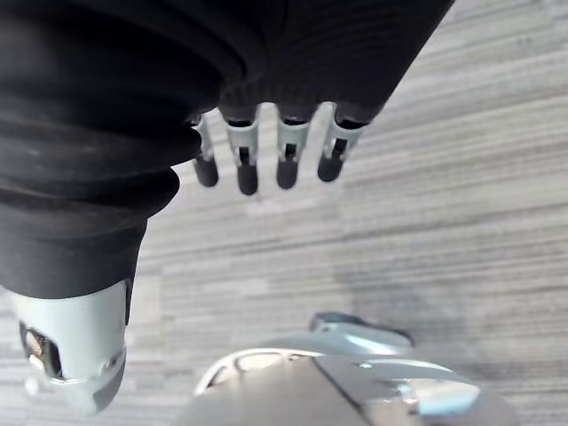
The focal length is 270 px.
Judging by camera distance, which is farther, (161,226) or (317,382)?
(161,226)

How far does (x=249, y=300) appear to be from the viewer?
24.21 inches

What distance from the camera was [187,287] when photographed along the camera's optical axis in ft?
2.191

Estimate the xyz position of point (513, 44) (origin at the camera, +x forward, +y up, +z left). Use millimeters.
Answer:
(534, 363, -480)

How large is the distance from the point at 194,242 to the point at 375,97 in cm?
65.0

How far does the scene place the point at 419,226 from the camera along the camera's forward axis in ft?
1.745

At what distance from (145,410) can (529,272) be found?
86.4 centimetres

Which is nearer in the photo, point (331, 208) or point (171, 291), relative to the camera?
point (331, 208)

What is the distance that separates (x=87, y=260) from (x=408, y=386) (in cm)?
19.7

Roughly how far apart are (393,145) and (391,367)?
505mm

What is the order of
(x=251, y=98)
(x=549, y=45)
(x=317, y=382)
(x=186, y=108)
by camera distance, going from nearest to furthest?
(x=186, y=108) < (x=251, y=98) < (x=317, y=382) < (x=549, y=45)

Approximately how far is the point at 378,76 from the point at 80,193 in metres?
0.090

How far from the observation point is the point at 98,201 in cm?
7.8

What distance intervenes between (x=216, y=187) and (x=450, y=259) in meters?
0.543

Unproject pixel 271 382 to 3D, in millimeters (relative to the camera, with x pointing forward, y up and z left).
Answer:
(217, -129, 5)

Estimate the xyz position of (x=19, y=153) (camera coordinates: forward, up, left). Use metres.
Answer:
(0.061, 0.016, 0.060)

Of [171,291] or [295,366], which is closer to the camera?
[295,366]

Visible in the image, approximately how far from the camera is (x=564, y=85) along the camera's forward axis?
49.5 centimetres

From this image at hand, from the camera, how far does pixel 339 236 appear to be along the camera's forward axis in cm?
57.6

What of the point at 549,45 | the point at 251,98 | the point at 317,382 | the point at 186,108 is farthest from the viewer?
the point at 549,45

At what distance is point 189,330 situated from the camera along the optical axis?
2.125ft

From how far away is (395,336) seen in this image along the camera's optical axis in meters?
0.512

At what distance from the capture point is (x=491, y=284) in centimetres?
48.1
